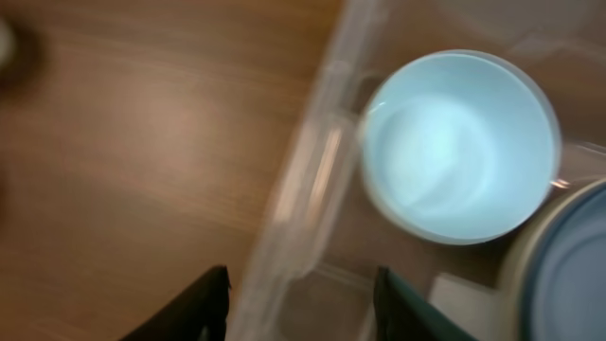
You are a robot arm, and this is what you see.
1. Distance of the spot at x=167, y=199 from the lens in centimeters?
26.0 cm.
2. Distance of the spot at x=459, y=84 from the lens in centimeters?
21.2 cm.
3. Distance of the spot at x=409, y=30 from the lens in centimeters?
27.4 cm.
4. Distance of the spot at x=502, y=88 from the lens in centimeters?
20.0 cm.
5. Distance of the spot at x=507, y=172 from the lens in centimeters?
21.0 cm.
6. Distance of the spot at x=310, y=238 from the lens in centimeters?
25.4 cm.
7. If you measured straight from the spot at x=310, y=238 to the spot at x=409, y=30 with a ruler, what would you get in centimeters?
20.3 cm.
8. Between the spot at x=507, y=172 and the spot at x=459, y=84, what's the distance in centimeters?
6.9 cm.
